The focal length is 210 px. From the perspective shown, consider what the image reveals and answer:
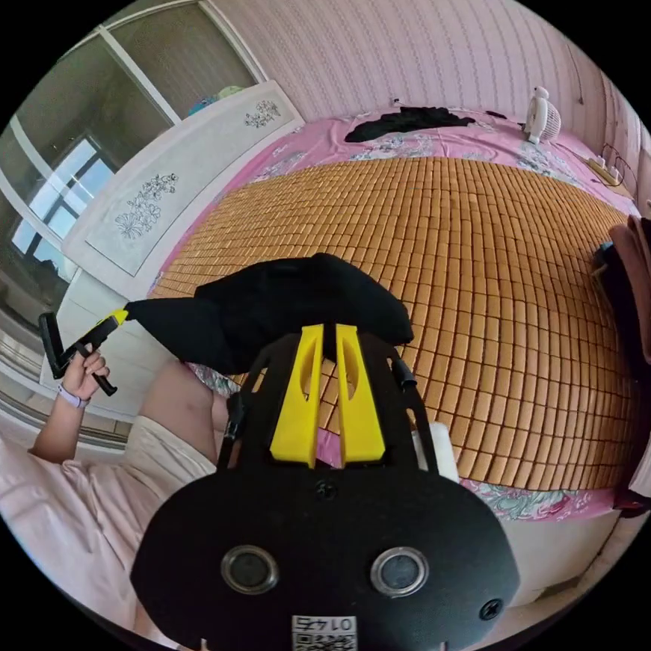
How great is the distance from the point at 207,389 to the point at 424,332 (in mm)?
580

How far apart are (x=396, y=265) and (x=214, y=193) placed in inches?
52.18

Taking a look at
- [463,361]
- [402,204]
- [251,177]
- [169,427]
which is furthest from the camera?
[251,177]

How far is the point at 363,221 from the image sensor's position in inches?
20.13

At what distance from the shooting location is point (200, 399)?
504 millimetres

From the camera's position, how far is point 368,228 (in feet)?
1.618

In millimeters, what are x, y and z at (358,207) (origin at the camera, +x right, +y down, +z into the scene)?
(94, -340, 547)

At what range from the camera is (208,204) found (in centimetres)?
108.6

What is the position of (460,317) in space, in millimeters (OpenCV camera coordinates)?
(231, -14, 315)

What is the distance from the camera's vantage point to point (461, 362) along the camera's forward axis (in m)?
0.285

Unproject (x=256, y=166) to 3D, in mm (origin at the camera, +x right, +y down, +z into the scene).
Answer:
(-472, -1088, 1155)

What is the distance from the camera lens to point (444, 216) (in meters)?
0.429

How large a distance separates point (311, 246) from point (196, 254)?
2.030ft

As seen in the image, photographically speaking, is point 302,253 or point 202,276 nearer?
point 302,253

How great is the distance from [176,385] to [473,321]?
2.298 feet

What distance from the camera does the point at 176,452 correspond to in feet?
1.048

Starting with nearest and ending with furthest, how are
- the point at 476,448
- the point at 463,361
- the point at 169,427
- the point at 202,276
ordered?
the point at 476,448, the point at 463,361, the point at 169,427, the point at 202,276

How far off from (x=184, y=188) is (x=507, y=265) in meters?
1.532

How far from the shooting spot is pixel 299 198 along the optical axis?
2.248 ft

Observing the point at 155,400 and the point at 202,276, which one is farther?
the point at 202,276

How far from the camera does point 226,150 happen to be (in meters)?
1.047

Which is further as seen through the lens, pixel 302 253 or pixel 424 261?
pixel 302 253

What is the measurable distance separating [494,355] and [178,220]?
150.0 centimetres
